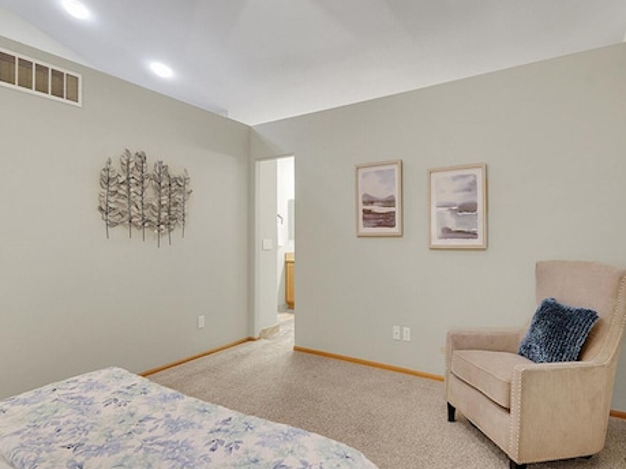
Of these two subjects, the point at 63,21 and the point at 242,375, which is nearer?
the point at 242,375

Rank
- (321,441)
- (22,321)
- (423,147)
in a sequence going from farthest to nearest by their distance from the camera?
(423,147), (22,321), (321,441)

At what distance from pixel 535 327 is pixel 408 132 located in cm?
191

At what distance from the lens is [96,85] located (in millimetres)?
2968

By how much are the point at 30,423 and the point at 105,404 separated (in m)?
0.22

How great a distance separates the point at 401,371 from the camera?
318 centimetres

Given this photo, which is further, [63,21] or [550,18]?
[63,21]

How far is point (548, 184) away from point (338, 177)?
6.08 ft

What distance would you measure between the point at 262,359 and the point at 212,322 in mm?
681

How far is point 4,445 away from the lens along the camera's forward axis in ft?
3.87

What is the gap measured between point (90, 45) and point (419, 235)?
4.48 metres

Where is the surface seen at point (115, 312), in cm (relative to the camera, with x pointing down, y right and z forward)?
(65, -162, 309)

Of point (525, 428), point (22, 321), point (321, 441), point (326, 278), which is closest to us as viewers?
point (321, 441)

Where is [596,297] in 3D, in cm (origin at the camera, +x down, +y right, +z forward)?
(37, 165, 193)

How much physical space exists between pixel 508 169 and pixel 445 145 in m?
0.56

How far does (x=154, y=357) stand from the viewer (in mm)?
3368

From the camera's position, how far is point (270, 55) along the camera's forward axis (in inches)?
148

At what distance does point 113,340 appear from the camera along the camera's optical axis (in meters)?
3.07

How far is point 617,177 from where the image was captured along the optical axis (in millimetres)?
2267

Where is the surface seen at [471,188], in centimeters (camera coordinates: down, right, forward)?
(-38, 132, 282)

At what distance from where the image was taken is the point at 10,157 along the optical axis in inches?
99.6

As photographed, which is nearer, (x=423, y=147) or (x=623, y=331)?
(x=623, y=331)

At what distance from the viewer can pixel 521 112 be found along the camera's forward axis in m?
2.61
